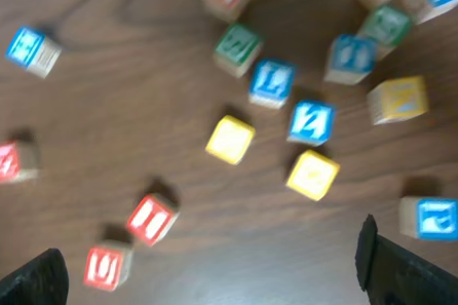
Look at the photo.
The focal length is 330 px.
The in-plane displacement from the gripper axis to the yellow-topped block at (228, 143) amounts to 17 mm to the right and 39 mm down.
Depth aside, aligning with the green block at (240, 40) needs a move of 28 mm to the right and 39 mm up.
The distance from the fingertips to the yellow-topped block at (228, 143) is 192 mm.
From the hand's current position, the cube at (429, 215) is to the right.
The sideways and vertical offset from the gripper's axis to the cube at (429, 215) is 173 mm to the right and 80 mm down.
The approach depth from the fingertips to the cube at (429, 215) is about 142 mm.
